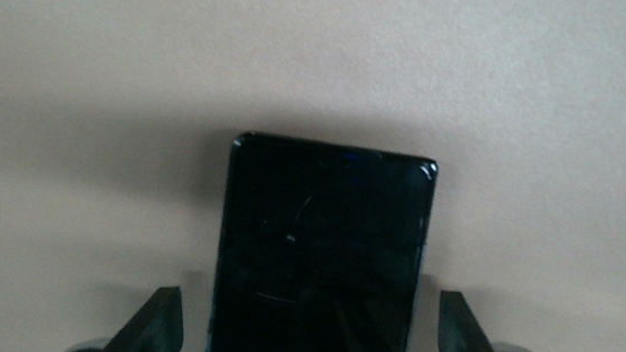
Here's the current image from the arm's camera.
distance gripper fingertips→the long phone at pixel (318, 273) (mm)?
17
